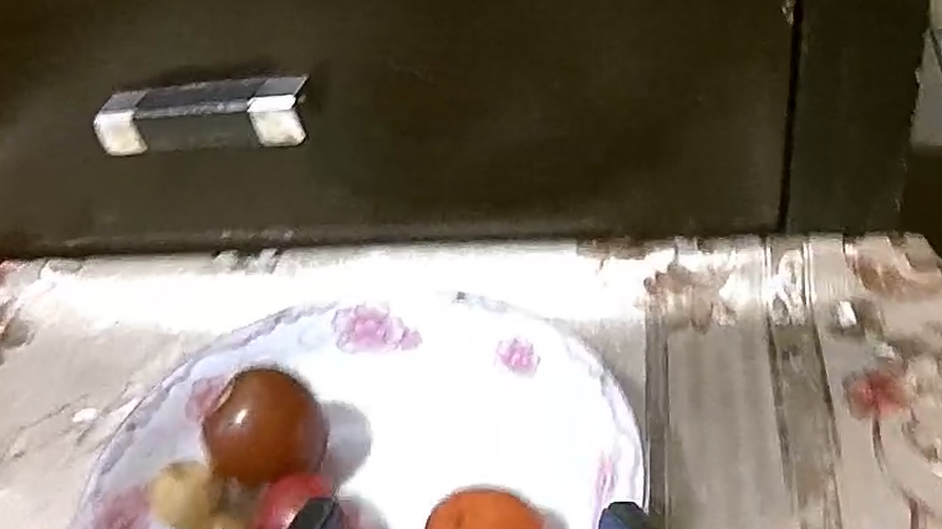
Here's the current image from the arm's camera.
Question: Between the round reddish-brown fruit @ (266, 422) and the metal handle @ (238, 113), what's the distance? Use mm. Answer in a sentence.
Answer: The straight-line distance between the round reddish-brown fruit @ (266, 422) and the metal handle @ (238, 113) is 121 mm.

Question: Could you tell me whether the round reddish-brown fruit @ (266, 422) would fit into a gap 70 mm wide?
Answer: Yep

